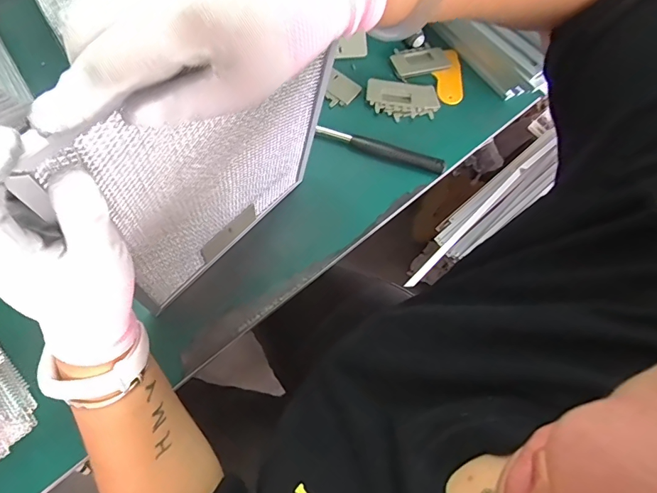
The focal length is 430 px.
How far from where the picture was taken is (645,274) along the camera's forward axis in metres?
0.24

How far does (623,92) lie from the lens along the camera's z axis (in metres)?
0.29

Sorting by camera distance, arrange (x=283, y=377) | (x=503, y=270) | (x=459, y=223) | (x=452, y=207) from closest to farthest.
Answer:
(x=503, y=270)
(x=283, y=377)
(x=459, y=223)
(x=452, y=207)

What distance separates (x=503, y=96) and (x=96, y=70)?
2.199 feet

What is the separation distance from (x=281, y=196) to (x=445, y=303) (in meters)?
0.28

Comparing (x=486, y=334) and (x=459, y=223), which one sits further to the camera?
(x=459, y=223)

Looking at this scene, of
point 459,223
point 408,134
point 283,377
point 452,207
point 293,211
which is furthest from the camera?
point 452,207

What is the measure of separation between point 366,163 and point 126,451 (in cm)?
46.2

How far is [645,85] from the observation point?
27.1 centimetres

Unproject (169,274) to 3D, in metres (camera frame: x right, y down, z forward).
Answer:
(-0.170, 0.030, 0.435)

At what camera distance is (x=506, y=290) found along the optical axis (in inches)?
12.23

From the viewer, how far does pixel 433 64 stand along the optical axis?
692 millimetres

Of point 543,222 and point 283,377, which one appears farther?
point 283,377

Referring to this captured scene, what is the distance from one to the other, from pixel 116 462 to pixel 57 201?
0.19 metres

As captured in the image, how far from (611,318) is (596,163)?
0.10 meters

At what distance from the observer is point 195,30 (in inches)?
6.34

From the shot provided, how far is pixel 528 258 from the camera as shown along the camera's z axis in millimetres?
309

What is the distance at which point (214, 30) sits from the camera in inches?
6.48

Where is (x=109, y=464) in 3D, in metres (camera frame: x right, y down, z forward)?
(-0.153, 0.152, 0.280)

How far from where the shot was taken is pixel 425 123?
65.3 centimetres

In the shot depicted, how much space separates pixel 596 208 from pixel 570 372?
3.84 inches

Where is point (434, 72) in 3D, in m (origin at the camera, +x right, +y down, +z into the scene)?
(0.160, -0.273, 0.693)

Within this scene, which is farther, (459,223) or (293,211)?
(459,223)
